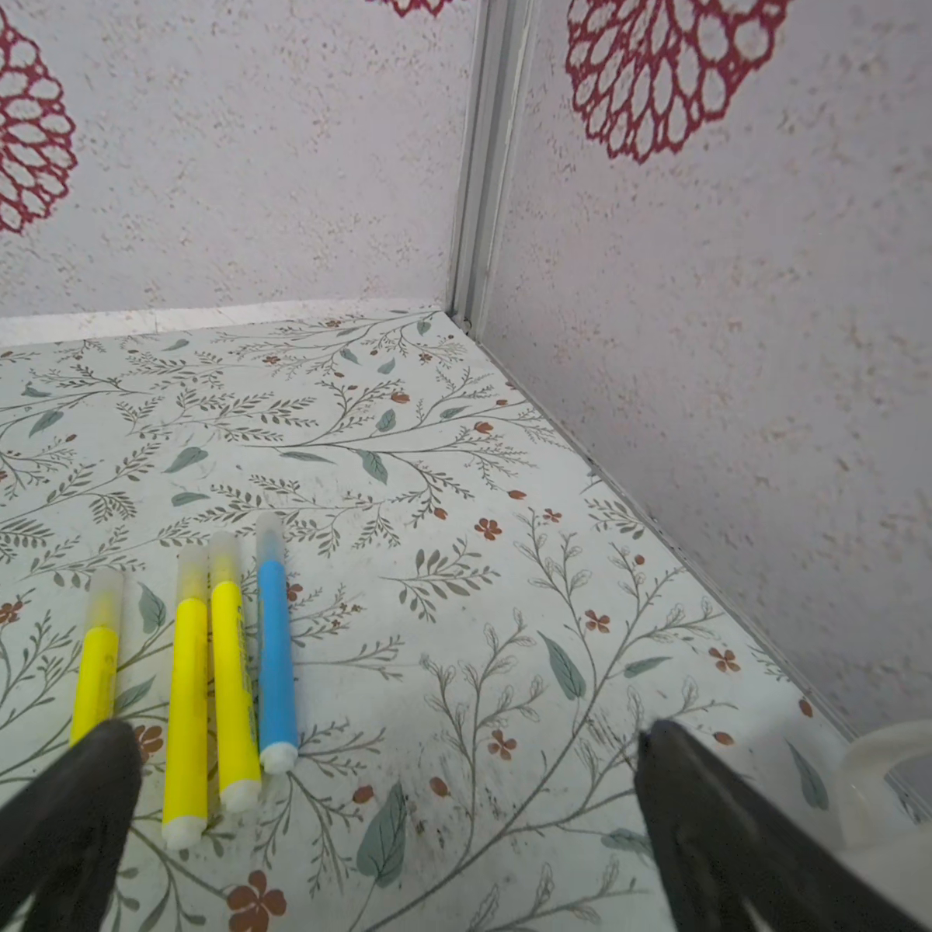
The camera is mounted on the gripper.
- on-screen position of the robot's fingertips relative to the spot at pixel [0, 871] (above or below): above
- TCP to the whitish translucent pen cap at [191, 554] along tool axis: 0.174 meters
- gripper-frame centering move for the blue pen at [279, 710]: left: 0.049 meters, down: 0.102 meters
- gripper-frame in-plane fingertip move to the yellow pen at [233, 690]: left: 0.070 meters, down: 0.099 meters
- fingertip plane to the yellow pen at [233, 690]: 0.098 meters
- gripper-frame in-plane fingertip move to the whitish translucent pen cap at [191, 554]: left: 0.113 meters, down: 0.087 meters
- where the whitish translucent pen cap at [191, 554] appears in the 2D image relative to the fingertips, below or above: above
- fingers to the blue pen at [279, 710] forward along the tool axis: 0.091 meters
